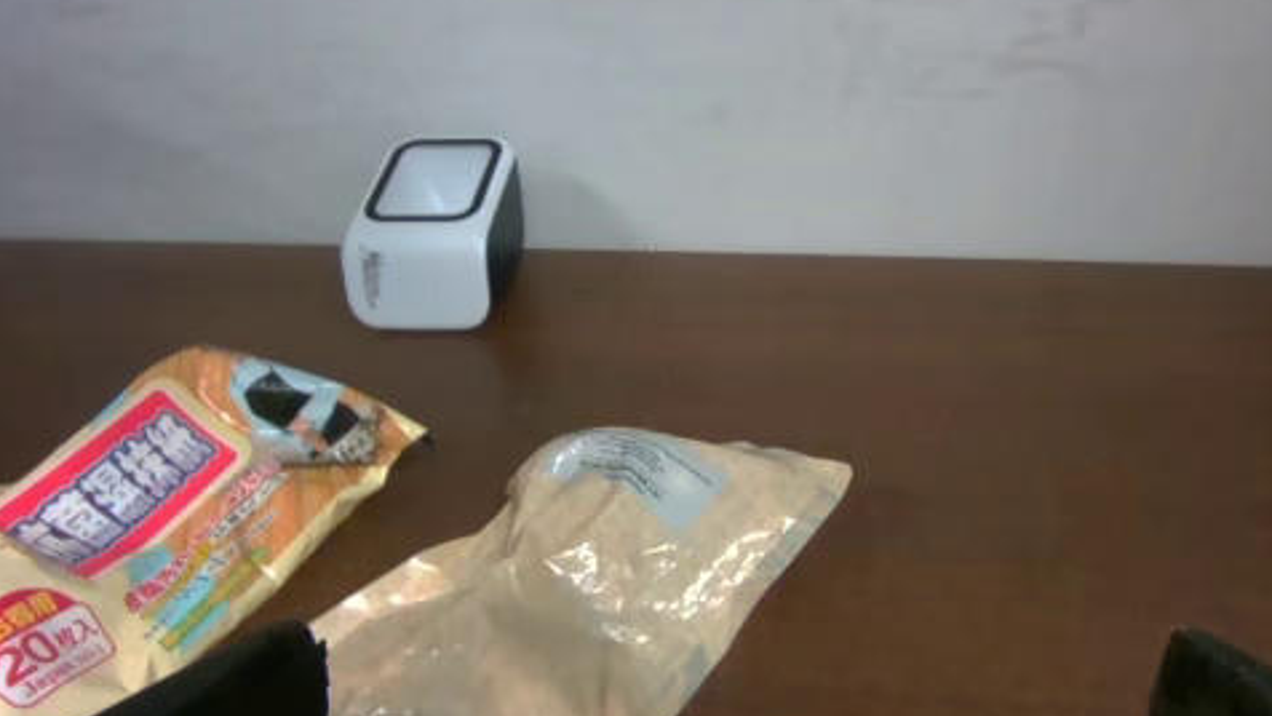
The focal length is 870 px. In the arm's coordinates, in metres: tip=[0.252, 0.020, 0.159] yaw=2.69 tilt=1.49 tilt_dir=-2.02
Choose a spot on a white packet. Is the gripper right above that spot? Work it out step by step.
White packet: pixel (525, 650)
Going straight down, the gripper lands: below the picture
Offset right in the picture ≈ -0.074 m
Offset up in the picture ≈ 0.136 m
Picture right, in the arm's axes = (cos(yaw), sin(yaw)) = (cos(2.69), sin(2.69)) = (-0.900, 0.436)
Picture up, in the arm's axes = (-sin(yaw), cos(yaw)) = (-0.436, -0.900)
Move = offset right × picture right + offset up × picture up = -0.074 × (-0.900, 0.436) + 0.136 × (-0.436, -0.900) = (0.007, -0.155) m
Target = tip + move = (0.252, 0.020) + (0.007, -0.155) = (0.259, -0.135) m
Length of the move = √(0.007² + (-0.155)²) = 0.155 m
Lined up (within 0.02 m)? 0.155 ≥ 0.02, so no
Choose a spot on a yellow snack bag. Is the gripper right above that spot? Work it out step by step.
Yellow snack bag: pixel (81, 573)
Going straight down, the gripper lands: below the picture
Offset right in the picture ≈ -0.234 m
Offset up in the picture ≈ 0.159 m
Picture right, in the arm's axes = (cos(yaw), sin(yaw)) = (cos(2.69), sin(2.69)) = (-0.900, 0.436)
Picture up, in the arm's axes = (-sin(yaw), cos(yaw)) = (-0.436, -0.900)
Move = offset right × picture right + offset up × picture up = -0.234 × (-0.900, 0.436) + 0.159 × (-0.436, -0.900) = (0.141, -0.245) m
Target = tip + move = (0.252, 0.020) + (0.141, -0.245) = (0.393, -0.225) m
Length of the move = √(0.141² + (-0.245)²) = 0.283 m
Lined up (within 0.02 m)? 0.283 ≥ 0.02, so no
